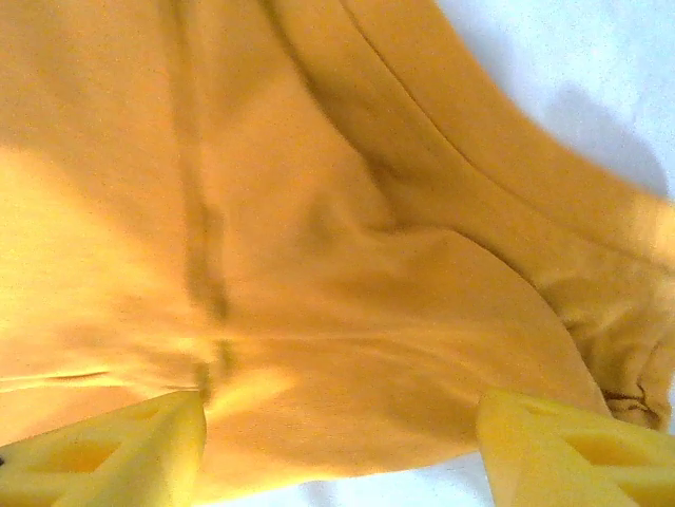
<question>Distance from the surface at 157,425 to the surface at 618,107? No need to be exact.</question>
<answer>12cm</answer>
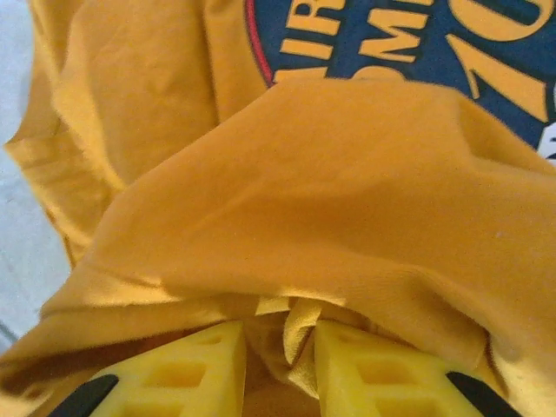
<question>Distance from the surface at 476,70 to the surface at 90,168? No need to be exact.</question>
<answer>18cm</answer>
